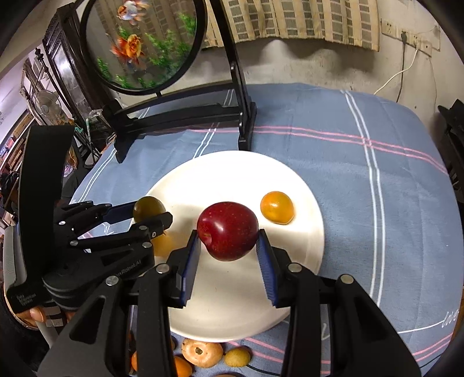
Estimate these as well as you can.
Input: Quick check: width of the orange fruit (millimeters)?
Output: 44mm.
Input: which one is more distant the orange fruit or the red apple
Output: The orange fruit.
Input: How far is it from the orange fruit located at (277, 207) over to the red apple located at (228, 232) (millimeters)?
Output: 111mm.
